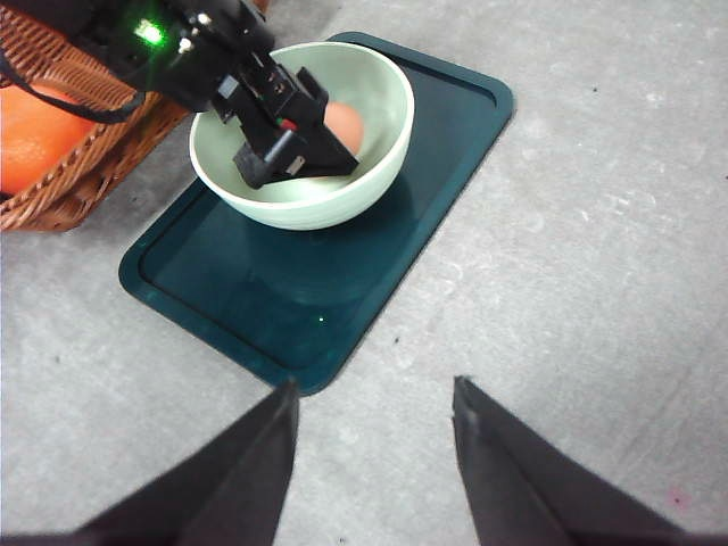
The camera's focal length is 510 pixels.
<question>Where along the depth axis is pixel (481, 317), counting from the camera?
1: 19.6 cm 2: 30.2 cm</question>
<answer>2</answer>
<question>Say how much deeper pixel (596, 234) sits than pixel (708, 471).
1: 3.4 cm 2: 6.7 cm</question>
<answer>2</answer>
<question>Measure pixel (288, 224) to pixel (461, 349), straight line.
1: 12.2 cm 2: 22.2 cm</question>
<answer>1</answer>
<question>Range to pixel (394, 363)?
1: 29.4 cm 2: 53.8 cm</question>
<answer>1</answer>
<question>Report the point-to-point distance between pixel (708, 471) and pixel (481, 317).
1: 28.9 cm 2: 13.3 cm</question>
<answer>2</answer>
<question>I'd like to know the distance between pixel (618, 311) and pixel (394, 363).
1: 18.7 cm 2: 13.2 cm</question>
<answer>2</answer>
<question>Work out how far pixel (618, 311) is from the camera's viewpoint.
1: 29.7 cm 2: 48.8 cm</question>
<answer>1</answer>
<question>Estimate the camera's range to pixel (288, 224).
1: 11.2 cm 2: 29.3 cm 3: 18.1 cm</question>
<answer>2</answer>
